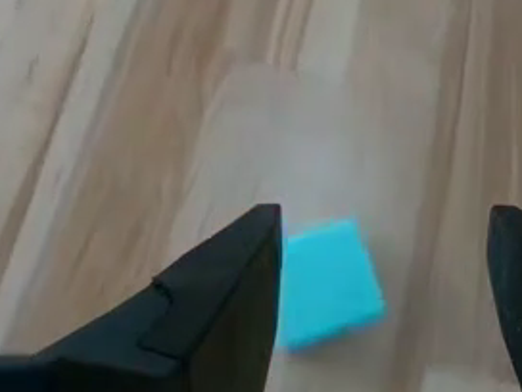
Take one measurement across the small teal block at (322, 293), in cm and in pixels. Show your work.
True span ≈ 2.9 cm
Endpoints: (302, 232), (336, 334)
Span in pixels = √((336 - 302)² + (334 - 232)²) = 108 px
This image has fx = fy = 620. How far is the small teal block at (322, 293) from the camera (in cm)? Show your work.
Depth = focal length · true span / span in pixels = 620 · 2.9 / 108 = 16.6 cm
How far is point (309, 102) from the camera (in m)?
0.220
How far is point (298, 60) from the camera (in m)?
0.224
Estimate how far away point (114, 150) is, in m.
0.203
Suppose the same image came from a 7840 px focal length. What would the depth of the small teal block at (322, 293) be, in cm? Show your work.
Depth = focal length · true span / span in pixels = 7840 · 2.9 / 108 = 210.5 cm
